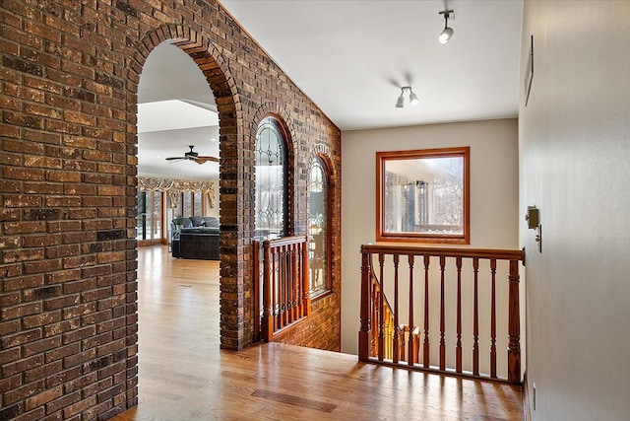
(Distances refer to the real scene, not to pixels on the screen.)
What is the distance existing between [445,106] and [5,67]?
4.71 meters

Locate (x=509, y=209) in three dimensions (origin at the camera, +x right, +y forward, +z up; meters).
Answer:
(2.57, 5.84, 0.01)

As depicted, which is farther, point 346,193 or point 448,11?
point 346,193

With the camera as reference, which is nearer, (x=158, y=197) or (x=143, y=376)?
(x=143, y=376)

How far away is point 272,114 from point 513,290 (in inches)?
113

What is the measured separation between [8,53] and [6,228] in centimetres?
81

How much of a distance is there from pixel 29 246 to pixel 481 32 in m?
3.69

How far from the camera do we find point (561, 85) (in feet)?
3.87

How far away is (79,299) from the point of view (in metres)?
2.39

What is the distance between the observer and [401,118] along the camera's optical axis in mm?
6090

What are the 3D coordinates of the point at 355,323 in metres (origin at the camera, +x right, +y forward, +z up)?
(0.61, 6.62, -1.70)

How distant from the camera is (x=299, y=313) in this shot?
5000mm

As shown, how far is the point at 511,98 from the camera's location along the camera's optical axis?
5.19 meters

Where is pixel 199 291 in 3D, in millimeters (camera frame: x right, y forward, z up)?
(-1755, 6699, -1225)

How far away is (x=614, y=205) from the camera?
632 mm

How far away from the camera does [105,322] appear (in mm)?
2551

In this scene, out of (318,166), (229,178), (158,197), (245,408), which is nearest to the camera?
(245,408)

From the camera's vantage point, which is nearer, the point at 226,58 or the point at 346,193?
the point at 226,58

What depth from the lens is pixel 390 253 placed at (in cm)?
340

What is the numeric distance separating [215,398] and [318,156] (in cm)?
383

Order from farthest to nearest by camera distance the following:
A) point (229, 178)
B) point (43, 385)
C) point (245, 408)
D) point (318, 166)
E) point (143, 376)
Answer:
1. point (318, 166)
2. point (229, 178)
3. point (143, 376)
4. point (245, 408)
5. point (43, 385)

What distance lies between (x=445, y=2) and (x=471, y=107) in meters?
2.37

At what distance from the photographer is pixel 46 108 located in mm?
2221
